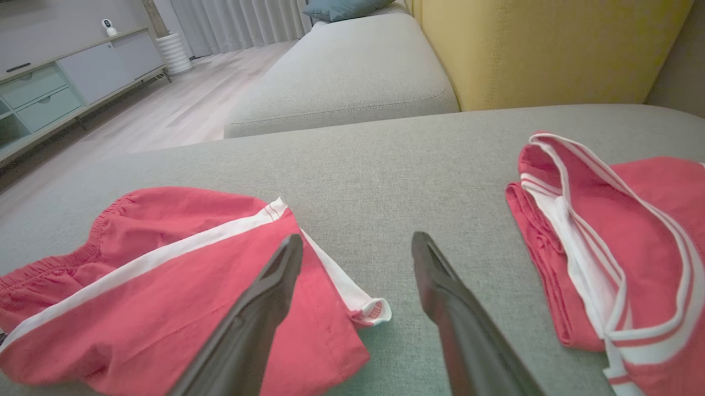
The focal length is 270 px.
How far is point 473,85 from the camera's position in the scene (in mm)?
527

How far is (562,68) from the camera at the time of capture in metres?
0.427

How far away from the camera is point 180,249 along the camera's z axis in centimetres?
20.2

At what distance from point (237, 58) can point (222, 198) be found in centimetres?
346.6

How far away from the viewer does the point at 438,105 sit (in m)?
0.567

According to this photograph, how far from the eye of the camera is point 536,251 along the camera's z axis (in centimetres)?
19.3

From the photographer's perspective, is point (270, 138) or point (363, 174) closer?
point (363, 174)

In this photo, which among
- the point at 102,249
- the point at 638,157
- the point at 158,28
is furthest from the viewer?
the point at 158,28

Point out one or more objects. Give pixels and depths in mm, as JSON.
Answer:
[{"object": "yellow backrest", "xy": [551, 49], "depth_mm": 413}]

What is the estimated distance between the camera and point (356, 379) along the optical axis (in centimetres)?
16.4

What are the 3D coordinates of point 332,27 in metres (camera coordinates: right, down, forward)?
(-0.094, -0.882, 1.223)

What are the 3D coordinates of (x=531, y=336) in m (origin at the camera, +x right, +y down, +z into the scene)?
(0.109, 0.071, 0.163)

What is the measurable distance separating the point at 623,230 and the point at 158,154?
61.0 cm

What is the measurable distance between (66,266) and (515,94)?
2.123 ft

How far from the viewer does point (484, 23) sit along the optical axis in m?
0.447

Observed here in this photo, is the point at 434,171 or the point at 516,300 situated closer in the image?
the point at 516,300

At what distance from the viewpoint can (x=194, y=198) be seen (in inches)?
9.94

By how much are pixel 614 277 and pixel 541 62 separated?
0.428 meters
